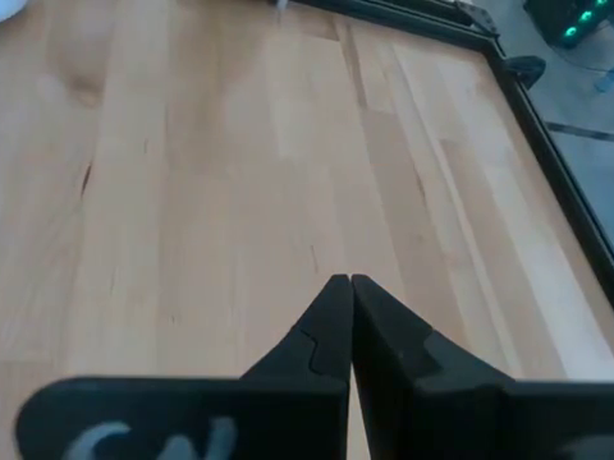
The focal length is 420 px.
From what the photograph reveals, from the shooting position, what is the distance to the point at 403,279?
1.122 ft

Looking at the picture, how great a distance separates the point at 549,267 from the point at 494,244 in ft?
0.219

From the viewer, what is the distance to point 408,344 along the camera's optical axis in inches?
2.70

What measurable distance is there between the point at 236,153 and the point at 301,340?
296mm

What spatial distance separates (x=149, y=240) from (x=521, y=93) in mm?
511

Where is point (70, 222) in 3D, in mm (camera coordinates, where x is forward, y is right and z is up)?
(269, -153, 5)

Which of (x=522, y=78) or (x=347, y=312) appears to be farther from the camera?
(x=522, y=78)

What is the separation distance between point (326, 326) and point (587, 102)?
3.167m

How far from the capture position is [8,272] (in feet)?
0.792

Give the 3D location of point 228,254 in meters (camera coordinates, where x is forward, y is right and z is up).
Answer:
(0.298, -0.056, -0.018)

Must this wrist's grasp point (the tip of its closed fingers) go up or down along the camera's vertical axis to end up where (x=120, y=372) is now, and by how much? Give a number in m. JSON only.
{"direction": "down", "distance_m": 0.063}

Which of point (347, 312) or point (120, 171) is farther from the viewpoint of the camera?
point (120, 171)

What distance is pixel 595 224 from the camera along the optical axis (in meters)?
0.449

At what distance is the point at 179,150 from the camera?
0.330m

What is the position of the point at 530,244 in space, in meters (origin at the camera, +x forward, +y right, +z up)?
(0.422, 0.229, -0.015)

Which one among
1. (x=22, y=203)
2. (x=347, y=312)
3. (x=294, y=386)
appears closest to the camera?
(x=294, y=386)

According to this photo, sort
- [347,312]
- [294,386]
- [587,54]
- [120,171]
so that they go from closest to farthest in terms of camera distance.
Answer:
[294,386]
[347,312]
[120,171]
[587,54]

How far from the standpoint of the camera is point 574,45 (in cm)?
273.4

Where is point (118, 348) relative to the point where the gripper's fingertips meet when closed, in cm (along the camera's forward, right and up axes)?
(13.3, -12.2, -5.0)

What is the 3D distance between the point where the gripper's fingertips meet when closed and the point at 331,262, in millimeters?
217

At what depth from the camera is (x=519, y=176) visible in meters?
0.478

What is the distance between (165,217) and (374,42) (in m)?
0.369

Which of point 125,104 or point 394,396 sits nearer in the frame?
point 394,396

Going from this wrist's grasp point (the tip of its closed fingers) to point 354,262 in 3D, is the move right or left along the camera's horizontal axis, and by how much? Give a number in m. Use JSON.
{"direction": "right", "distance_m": 0.027}

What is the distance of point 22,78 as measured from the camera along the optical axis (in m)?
0.313

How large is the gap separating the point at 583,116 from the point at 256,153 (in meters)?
2.779

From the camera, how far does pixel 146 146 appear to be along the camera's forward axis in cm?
32.1
